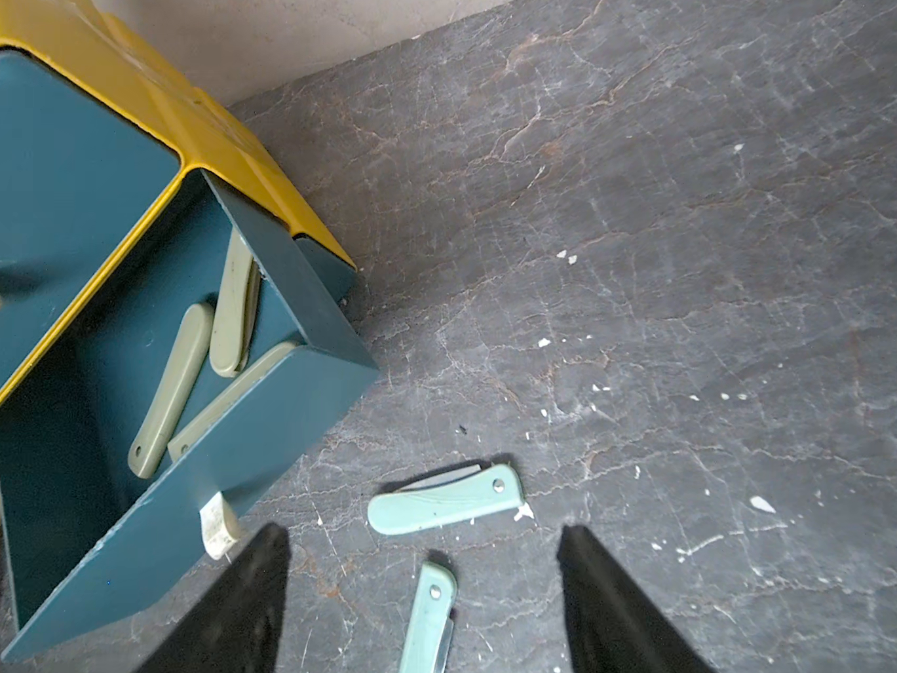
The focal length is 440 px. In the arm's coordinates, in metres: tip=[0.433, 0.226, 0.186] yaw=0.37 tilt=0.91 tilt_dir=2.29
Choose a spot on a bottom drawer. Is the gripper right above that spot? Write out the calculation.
Bottom drawer: pixel (105, 540)
Where the gripper would land: (559, 505)
Gap right in the picture ≈ -0.151 m
Gap up in the picture ≈ -0.010 m
Picture right, in the arm's axes = (cos(yaw), sin(yaw)) = (cos(0.37), sin(0.37)) = (0.932, 0.362)
Picture up, in the arm's axes = (-sin(yaw), cos(yaw)) = (-0.362, 0.932)
Move = gap right × picture right + gap up × picture up = -0.151 × (0.932, 0.362) + (-0.010) × (-0.362, 0.932) = (-0.137, -0.064) m
Target = tip + move = (0.433, 0.226) + (-0.137, -0.064) = (0.296, 0.162) m
Distance to move = √((-0.137)² + (-0.064)²) = 0.151 m
Lined up (within 0.02 m)? 0.151 ≥ 0.02, so no
